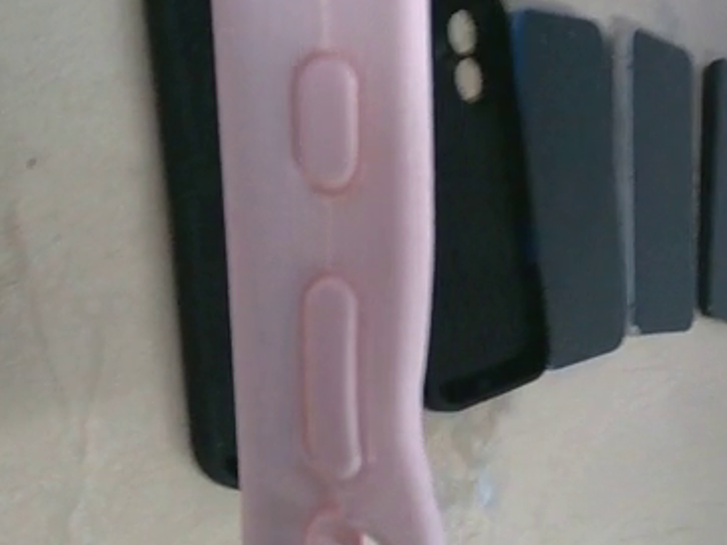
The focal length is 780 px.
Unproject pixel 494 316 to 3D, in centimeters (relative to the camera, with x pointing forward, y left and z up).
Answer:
(30.3, -5.0, -1.7)

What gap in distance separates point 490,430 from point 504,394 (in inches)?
0.66

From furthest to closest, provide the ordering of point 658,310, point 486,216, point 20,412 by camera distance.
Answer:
point 658,310 → point 486,216 → point 20,412

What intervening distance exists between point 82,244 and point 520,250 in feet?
0.601

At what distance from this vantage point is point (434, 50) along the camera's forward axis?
29.3cm

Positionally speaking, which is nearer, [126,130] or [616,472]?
[126,130]

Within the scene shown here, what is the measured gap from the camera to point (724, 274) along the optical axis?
459 mm

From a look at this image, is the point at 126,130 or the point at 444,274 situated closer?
the point at 126,130

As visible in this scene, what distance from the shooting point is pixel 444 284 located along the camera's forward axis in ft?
0.931

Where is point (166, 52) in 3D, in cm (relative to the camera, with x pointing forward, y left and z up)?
(20.9, 5.2, 5.8)

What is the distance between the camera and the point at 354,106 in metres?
0.046

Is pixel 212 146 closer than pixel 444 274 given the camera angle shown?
Yes

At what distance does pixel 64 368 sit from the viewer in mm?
185

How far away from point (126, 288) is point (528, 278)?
0.175 m

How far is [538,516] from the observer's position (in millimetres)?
326

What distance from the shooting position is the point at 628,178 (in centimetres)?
38.2

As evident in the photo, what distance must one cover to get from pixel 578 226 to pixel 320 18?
31.4 centimetres

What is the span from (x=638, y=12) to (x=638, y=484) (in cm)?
23.6

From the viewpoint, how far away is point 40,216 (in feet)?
0.605

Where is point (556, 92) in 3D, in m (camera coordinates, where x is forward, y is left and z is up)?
(0.339, -0.079, 0.074)

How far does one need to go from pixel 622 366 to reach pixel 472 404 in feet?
0.430

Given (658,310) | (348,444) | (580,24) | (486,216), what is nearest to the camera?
(348,444)

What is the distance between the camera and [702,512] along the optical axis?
439mm
